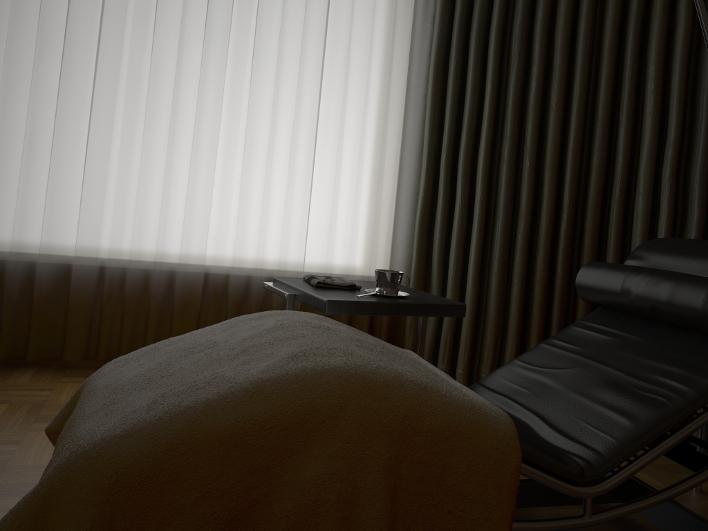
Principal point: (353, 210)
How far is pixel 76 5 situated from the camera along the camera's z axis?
2588 millimetres

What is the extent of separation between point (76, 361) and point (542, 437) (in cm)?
215

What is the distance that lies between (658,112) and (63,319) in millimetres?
2651

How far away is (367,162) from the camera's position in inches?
118

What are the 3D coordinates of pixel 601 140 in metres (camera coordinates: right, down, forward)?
(1.06, -0.30, 2.61)

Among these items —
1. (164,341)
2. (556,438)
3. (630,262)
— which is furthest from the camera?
(630,262)

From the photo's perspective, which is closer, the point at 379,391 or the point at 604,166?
the point at 379,391

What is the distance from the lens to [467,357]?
2.75 meters

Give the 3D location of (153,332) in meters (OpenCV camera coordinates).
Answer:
(-0.88, 0.54, 2.68)

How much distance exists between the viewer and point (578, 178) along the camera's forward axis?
2653mm

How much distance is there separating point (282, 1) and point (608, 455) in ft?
7.67

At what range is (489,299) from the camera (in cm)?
274

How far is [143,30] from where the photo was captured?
2666 millimetres

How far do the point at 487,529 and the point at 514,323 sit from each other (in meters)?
1.67

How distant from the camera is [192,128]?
2.75 meters

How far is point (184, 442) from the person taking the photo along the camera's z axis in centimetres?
96

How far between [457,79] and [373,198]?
0.69 metres

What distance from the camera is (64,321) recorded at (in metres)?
2.63

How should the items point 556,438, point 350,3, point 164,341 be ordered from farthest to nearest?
point 350,3
point 164,341
point 556,438

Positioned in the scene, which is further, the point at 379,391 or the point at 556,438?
the point at 556,438

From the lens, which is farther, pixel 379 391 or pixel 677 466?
pixel 677 466

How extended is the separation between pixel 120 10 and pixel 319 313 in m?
1.62

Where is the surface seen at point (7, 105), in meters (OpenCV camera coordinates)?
(-1.43, -0.43, 2.52)
